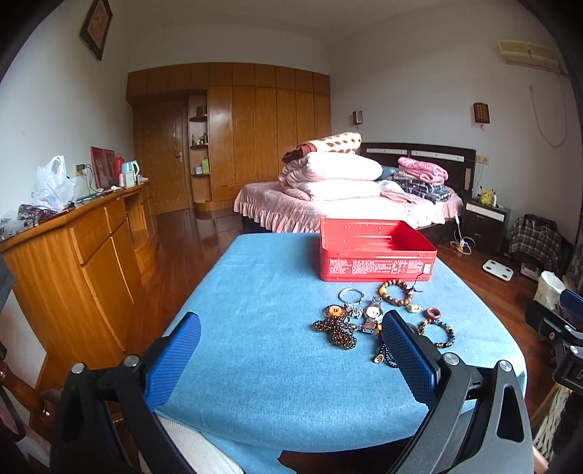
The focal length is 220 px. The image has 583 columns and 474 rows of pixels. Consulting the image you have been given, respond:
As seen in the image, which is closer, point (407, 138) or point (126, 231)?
point (126, 231)

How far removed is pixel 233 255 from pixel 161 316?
0.870 metres

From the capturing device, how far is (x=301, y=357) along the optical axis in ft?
0.849

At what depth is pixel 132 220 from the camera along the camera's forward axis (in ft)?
5.214

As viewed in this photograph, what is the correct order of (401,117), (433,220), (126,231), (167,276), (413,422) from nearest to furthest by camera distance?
(413,422) → (126,231) → (167,276) → (433,220) → (401,117)

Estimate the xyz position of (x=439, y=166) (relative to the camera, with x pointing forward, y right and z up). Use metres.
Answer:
(2.115, 1.772, 0.983)

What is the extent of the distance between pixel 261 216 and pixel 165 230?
5.114 ft

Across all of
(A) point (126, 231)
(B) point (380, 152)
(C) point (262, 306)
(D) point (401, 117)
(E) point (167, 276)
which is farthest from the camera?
(B) point (380, 152)

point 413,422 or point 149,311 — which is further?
point 149,311

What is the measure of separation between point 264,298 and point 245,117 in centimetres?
349.2

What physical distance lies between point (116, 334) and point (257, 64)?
3.989 metres

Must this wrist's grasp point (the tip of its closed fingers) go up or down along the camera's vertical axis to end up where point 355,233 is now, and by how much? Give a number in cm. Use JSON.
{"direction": "up", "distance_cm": 7.7}

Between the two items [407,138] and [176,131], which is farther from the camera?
[176,131]

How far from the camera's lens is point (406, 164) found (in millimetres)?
1747

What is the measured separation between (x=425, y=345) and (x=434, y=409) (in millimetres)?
34

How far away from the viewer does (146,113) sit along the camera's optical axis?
266.4 centimetres

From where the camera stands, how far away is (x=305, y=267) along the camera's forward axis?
48.4 centimetres

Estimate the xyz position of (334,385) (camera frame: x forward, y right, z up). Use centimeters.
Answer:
(21.6, 4.8, -15.4)

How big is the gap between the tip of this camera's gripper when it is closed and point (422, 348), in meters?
0.079

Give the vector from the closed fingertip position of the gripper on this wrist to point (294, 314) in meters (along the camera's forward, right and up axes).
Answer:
(0.211, 0.005, -0.069)

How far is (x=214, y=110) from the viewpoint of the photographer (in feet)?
9.176

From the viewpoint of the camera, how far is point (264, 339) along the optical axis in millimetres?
291

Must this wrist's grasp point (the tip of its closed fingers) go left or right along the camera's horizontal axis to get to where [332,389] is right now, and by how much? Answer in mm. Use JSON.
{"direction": "right", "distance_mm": 45}

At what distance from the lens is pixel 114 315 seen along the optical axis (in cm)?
68.1

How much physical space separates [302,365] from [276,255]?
1.077ft

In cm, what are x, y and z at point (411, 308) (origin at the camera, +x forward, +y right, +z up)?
(31.9, 19.5, -9.8)

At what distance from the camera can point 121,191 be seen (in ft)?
3.229
